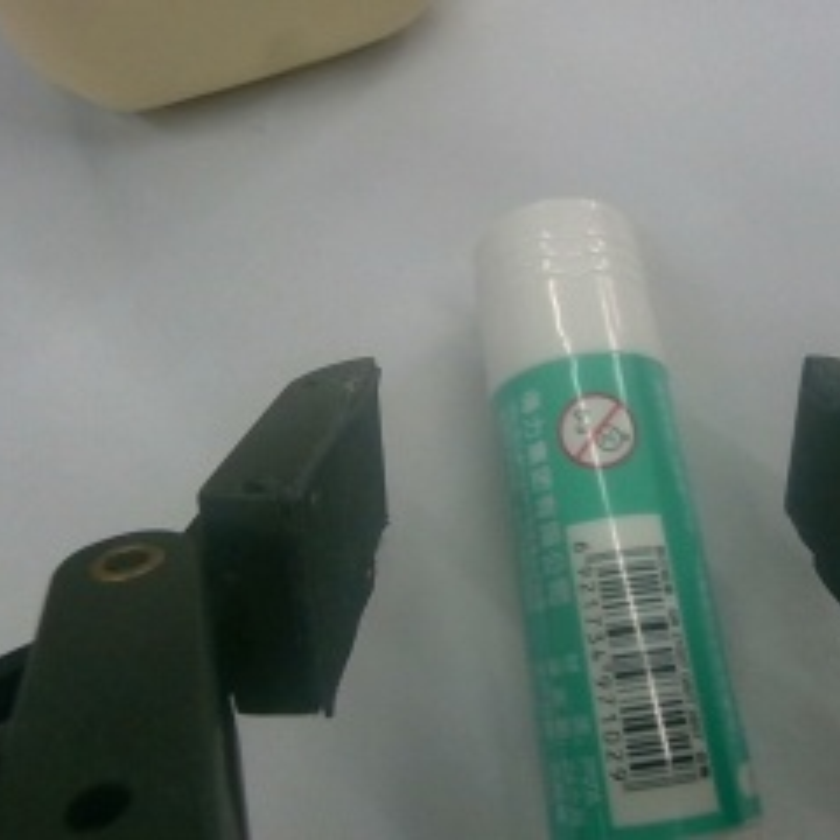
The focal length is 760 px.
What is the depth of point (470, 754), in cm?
10.4
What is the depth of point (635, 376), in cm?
9.9
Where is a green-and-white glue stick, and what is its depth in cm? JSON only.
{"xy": [642, 726], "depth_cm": 8.1}
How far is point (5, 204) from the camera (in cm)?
14.4
